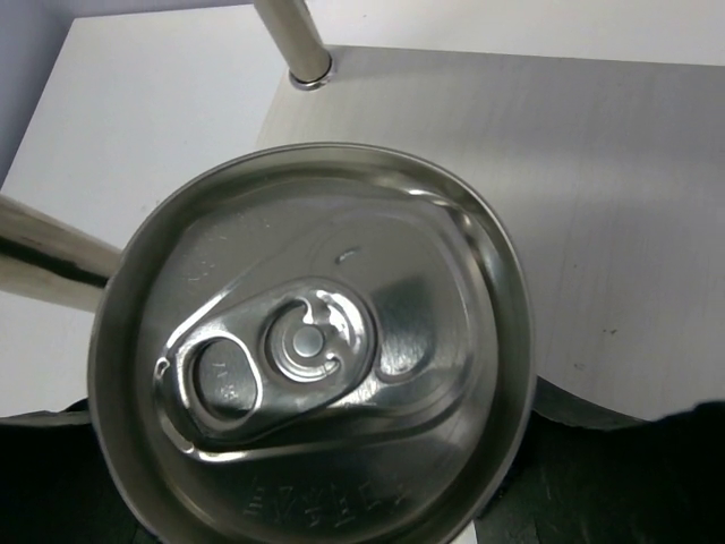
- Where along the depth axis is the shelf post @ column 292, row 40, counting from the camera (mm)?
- That's 228mm.
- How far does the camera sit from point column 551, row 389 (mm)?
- 86mm.
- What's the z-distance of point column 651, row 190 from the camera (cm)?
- Its depth is about 19.3cm.
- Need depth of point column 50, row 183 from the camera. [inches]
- 14.7in from the camera.
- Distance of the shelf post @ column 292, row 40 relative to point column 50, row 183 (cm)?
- ~27.8cm
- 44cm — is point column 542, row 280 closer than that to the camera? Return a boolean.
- true
